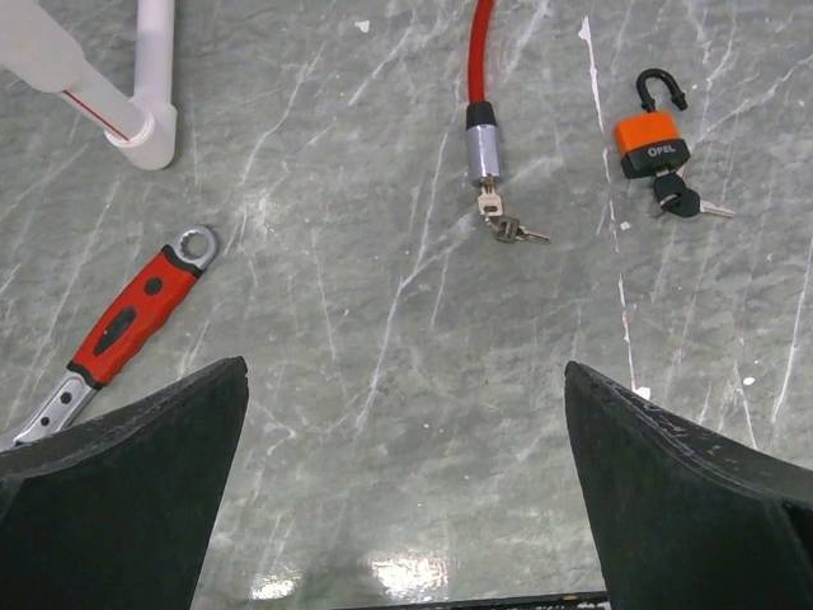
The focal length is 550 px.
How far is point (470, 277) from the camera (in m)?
0.40
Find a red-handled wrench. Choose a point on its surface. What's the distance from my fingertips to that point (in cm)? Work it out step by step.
Where the fingertips would meet: at (404, 373), depth ~ 14.9 cm
Red-handled wrench: at (141, 308), depth ~ 38.2 cm
Ahead = object depth - fingertip depth = 38.2 - 14.9 = 23.3 cm
Right of the fingertips ~ -19.4 cm
Down from the fingertips ~ -1.8 cm
Straight-line distance = sqrt(ahead**2 + right**2 + down**2) = sqrt(23.3**2 + (-19.4)**2 + (-1.8)**2) = 30.4 cm
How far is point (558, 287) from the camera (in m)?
0.40
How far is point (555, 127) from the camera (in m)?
0.42
